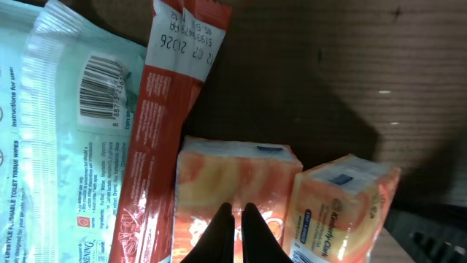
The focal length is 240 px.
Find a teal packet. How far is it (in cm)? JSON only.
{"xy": [83, 65], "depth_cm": 8.6}
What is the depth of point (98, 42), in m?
0.092
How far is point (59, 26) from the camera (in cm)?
8.8
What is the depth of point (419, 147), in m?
0.125
